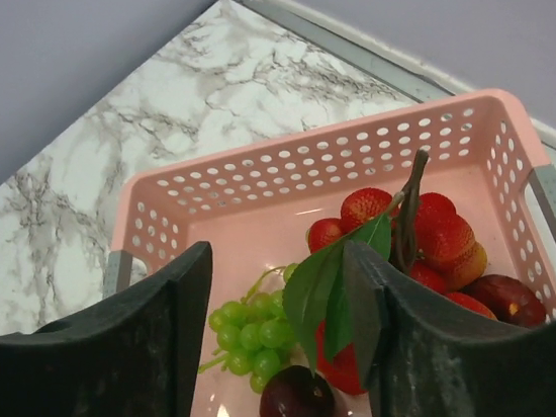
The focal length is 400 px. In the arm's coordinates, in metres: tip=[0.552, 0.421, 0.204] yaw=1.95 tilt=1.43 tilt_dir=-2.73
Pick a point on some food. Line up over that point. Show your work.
Food: at (365, 203)
Where the gripper would land: (319, 304)
Gap right in the image ≈ 0.030 m
Gap up in the image ≈ 0.061 m
Image right, in the arm's axes = (cos(yaw), sin(yaw)) = (cos(1.95), sin(1.95)) = (-0.370, 0.929)
Image up, in the arm's axes = (-sin(yaw), cos(yaw)) = (-0.929, -0.370)
Move = gap right × image right + gap up × image up = 0.030 × (-0.370, 0.929) + 0.061 × (-0.929, -0.370) = (-0.068, 0.005) m
Target = tip + move = (0.552, 0.421) + (-0.068, 0.005) = (0.484, 0.426) m
Length of the move = √((-0.068)² + 0.005²) = 0.068 m
Lined up already (within 0.02 m)? 0.068 ≥ 0.02, so no
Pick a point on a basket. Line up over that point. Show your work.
Basket: at (250, 200)
Where the gripper would land: (319, 304)
Gap right in the image ≈ -0.074 m
Gap up in the image ≈ 0.121 m
Image right, in the arm's axes = (cos(yaw), sin(yaw)) = (cos(1.95), sin(1.95)) = (-0.370, 0.929)
Image up, in the arm's axes = (-sin(yaw), cos(yaw)) = (-0.929, -0.370)
Move = gap right × image right + gap up × image up = -0.074 × (-0.370, 0.929) + 0.121 × (-0.929, -0.370) = (-0.085, -0.114) m
Target = tip + move = (0.552, 0.421) + (-0.085, -0.114) = (0.467, 0.307) m
Length of the move = √((-0.085)² + (-0.114)²) = 0.142 m
Lined up already (within 0.02 m)? 0.142 ≥ 0.02, so no
